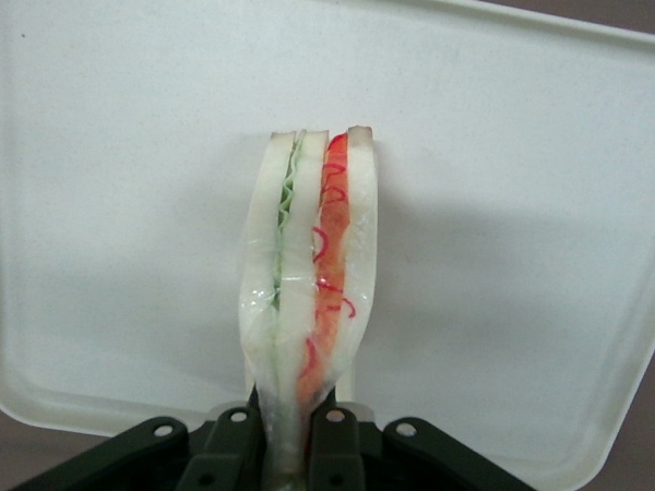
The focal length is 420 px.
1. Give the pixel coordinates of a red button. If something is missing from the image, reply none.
none
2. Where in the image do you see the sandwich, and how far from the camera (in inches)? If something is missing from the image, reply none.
x=310, y=308, 5.2 in
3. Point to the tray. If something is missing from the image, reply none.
x=524, y=199
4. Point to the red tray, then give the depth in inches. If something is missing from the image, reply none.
none
